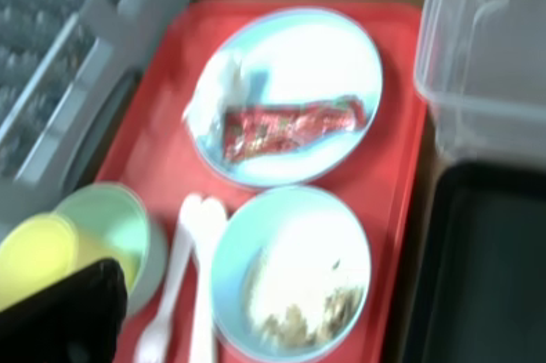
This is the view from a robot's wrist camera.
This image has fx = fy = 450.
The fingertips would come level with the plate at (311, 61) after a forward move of 346 mm.
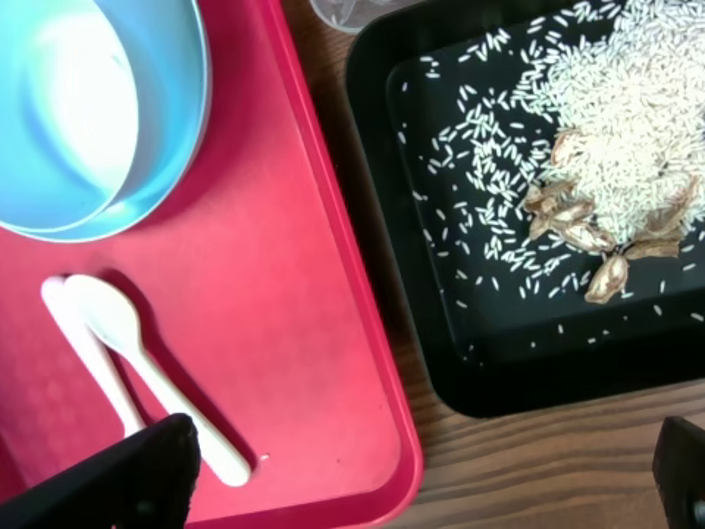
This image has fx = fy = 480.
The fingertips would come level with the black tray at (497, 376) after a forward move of 137 mm.
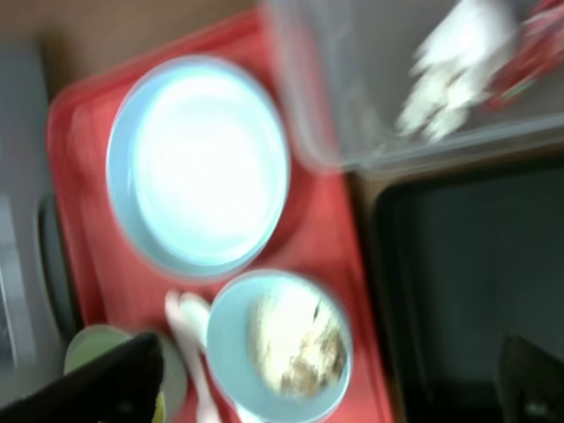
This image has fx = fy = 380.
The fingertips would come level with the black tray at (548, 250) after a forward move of 152 mm.
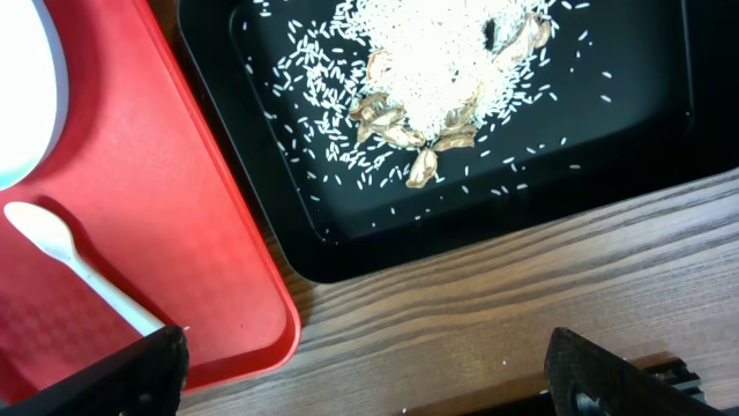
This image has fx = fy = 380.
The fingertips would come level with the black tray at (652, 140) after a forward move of 151 mm.
